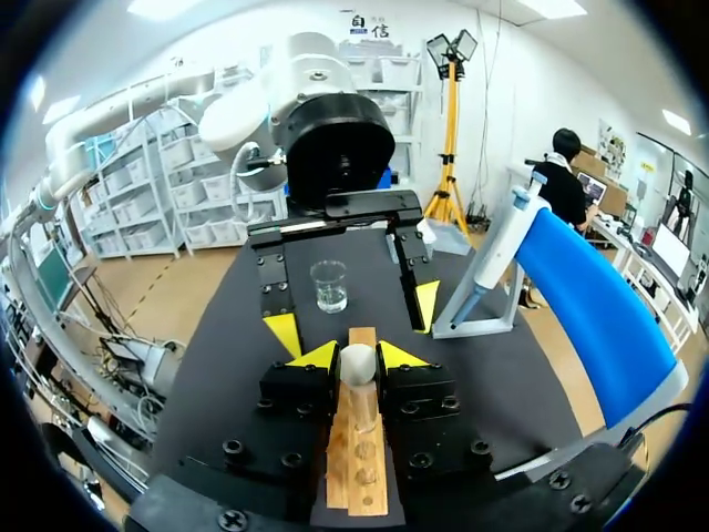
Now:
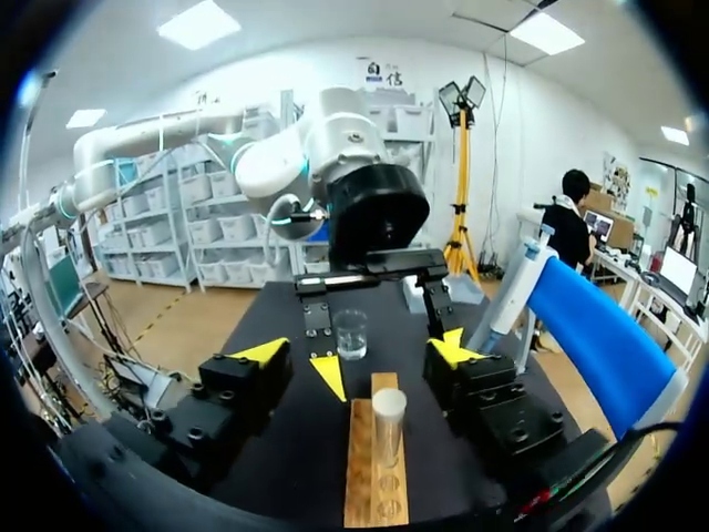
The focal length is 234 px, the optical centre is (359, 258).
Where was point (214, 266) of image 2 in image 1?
[200, 228]
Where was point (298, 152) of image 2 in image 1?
[262, 99]
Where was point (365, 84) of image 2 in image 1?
[348, 36]
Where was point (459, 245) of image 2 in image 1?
[447, 195]
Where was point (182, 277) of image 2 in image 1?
[170, 244]
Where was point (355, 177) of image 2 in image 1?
[303, 110]
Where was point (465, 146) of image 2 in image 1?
[454, 98]
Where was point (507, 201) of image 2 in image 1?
[498, 154]
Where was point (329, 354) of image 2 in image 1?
[283, 311]
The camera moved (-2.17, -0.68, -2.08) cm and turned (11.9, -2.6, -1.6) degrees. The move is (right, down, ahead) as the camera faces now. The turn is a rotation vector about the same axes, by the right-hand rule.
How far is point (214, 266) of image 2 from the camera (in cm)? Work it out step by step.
Match in image 1: (200, 228)
Lens distortion: too large to triangulate
Estimated depth ≈ 196.8 cm
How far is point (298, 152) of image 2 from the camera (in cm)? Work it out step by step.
Match in image 1: (262, 99)
Lens distortion: too large to triangulate
Estimated depth ≈ 27.5 cm
